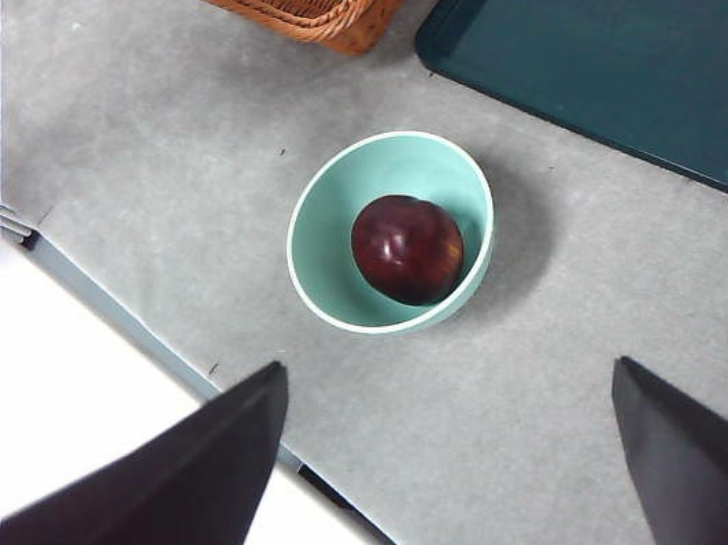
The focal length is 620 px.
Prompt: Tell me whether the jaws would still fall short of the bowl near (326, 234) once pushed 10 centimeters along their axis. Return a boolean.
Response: True

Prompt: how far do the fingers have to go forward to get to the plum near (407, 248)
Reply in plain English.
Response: Measured along the approach axis, the fingertips are short of the plum near (407, 248) by 19.7 centimeters.

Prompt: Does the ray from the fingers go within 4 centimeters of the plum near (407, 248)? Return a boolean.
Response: False

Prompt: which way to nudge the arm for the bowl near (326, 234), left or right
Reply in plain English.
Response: Relative to my fingers, the bowl near (326, 234) is on my left.

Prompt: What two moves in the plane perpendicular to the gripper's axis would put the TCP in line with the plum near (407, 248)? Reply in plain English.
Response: The alignment correction needed for the plum near (407, 248) in the tool frame is 2.3 centimeters to the left and 5.5 centimeters down.

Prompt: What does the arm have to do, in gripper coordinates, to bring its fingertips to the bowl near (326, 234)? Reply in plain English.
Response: The hand-frame displacement from the fingertips to the bowl near (326, 234) is 7.3 centimeters to the left, 6.3 centimeters down and 23.7 centimeters forward.

